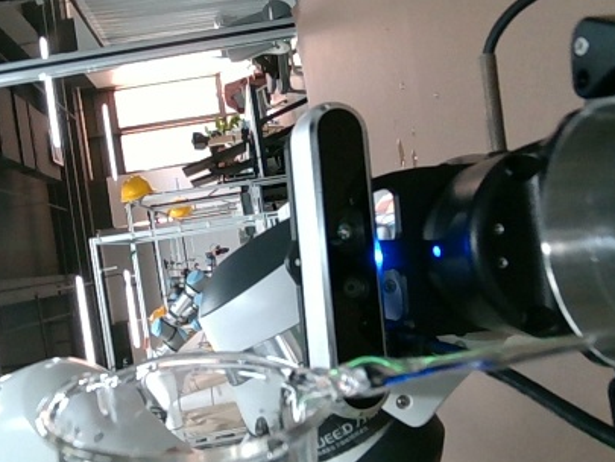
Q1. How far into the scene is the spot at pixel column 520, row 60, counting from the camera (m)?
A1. 0.438 meters.

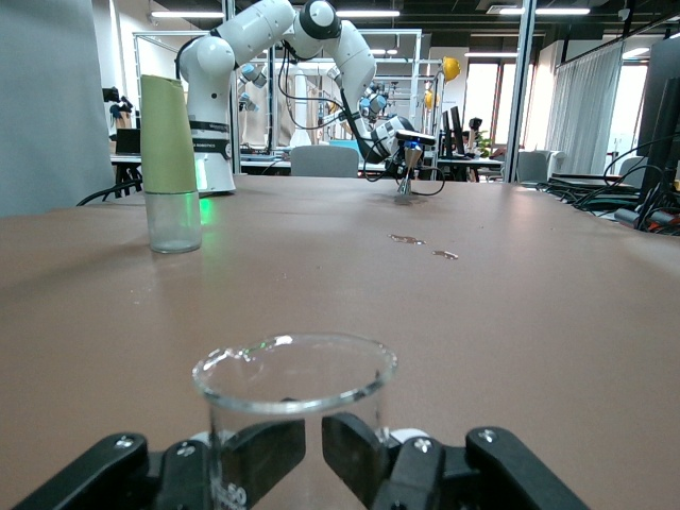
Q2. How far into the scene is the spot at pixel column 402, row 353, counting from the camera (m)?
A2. 0.324 meters.

